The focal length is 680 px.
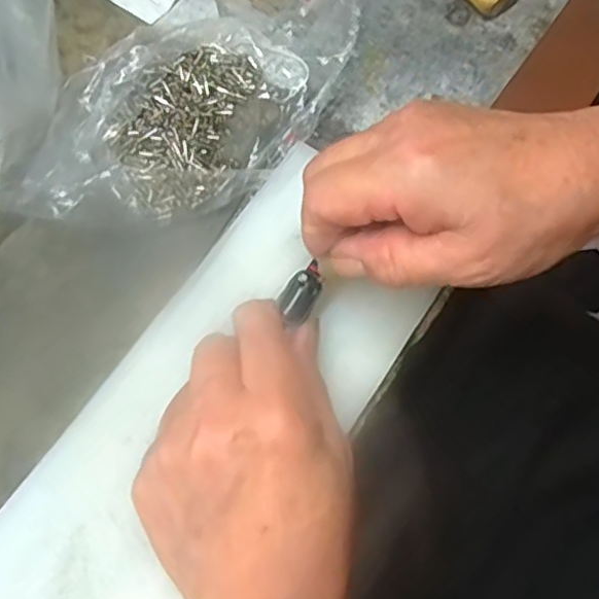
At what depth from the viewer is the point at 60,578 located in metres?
0.26

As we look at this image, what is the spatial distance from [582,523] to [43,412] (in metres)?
0.22

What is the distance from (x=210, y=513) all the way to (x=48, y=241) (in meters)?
0.15

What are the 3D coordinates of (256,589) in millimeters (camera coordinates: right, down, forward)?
(-14, 91, 219)

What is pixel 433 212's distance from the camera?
0.22m

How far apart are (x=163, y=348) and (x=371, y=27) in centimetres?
20.1

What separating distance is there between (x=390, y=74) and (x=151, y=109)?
12.3 centimetres

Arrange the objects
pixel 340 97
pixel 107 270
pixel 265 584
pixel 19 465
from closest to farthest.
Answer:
pixel 265 584 < pixel 19 465 < pixel 107 270 < pixel 340 97

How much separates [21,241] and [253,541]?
0.586ft

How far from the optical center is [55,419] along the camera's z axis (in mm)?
284

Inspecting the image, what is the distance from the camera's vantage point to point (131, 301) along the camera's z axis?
11.79 inches

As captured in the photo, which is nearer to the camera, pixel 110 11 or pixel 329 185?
pixel 329 185

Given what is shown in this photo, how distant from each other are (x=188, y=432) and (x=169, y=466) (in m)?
0.01

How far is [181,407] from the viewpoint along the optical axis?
0.23m

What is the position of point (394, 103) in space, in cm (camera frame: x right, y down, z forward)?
(4.8, -9.9, 33.8)

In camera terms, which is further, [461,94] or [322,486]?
[461,94]

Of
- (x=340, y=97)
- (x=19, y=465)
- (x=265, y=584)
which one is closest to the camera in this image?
(x=265, y=584)

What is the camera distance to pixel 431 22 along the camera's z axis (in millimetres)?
354

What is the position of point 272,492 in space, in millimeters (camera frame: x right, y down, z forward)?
(-9, 60, 216)

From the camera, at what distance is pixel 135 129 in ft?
1.02

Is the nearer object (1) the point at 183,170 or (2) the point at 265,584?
(2) the point at 265,584

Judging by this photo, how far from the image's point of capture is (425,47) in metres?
0.35

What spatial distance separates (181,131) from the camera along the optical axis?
12.46 inches
